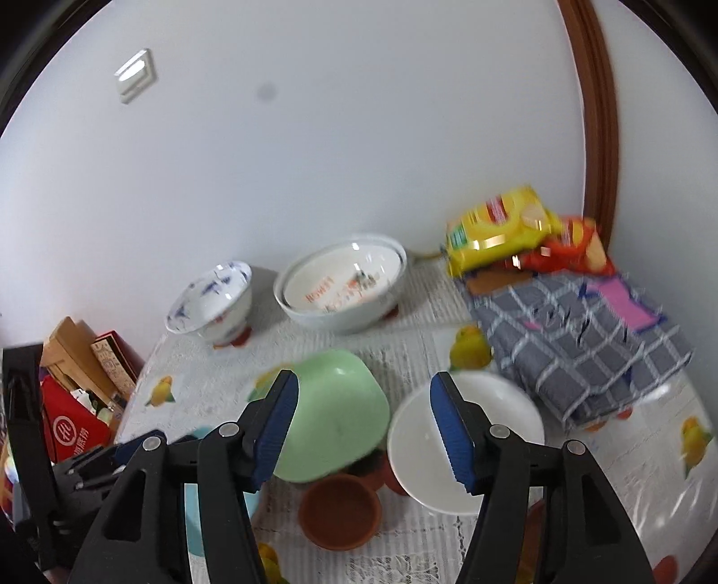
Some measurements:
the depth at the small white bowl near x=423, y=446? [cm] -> 22 cm
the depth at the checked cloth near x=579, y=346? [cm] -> 23 cm
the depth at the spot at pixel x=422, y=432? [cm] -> 22 cm
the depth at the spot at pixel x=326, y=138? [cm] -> 37 cm
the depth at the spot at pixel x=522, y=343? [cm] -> 23 cm
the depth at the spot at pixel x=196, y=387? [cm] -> 36 cm
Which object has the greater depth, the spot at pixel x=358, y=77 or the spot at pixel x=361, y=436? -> the spot at pixel x=358, y=77
